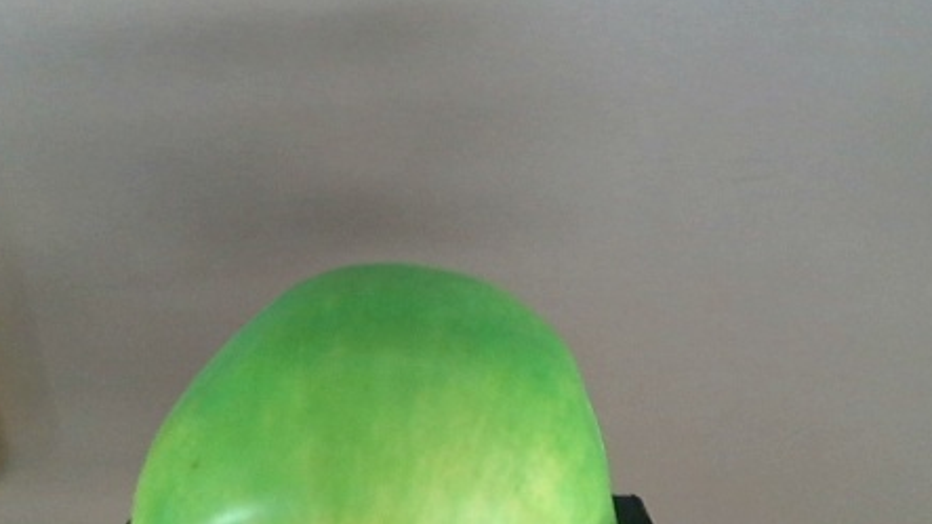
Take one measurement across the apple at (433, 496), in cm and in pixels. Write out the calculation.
Physical size ~ 7.2 cm
Edge pixels: (135, 496), (611, 496)
Size in pixels = 611 - 135 = 476 px
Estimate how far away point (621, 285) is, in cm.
48.3
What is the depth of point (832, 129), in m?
0.45
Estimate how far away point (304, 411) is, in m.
0.11
